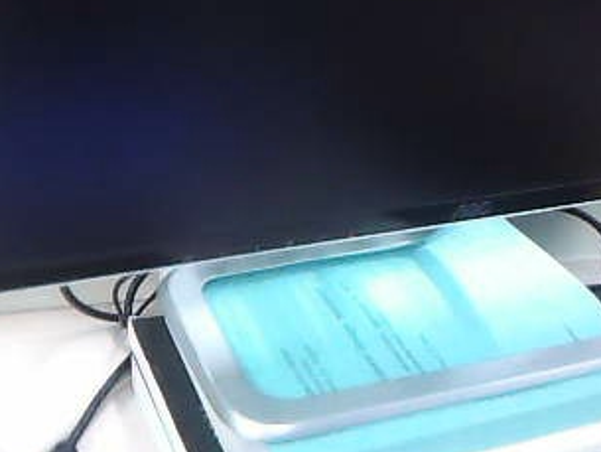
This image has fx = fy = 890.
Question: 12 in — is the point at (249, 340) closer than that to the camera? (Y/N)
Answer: N

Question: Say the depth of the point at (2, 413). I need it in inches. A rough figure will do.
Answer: 22 in

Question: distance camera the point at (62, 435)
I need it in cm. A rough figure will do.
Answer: 56 cm

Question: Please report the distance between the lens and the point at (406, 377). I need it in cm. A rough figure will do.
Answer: 51 cm

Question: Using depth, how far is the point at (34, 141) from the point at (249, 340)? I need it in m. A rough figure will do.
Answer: 0.20 m

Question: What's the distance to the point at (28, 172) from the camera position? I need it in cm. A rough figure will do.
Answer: 36 cm

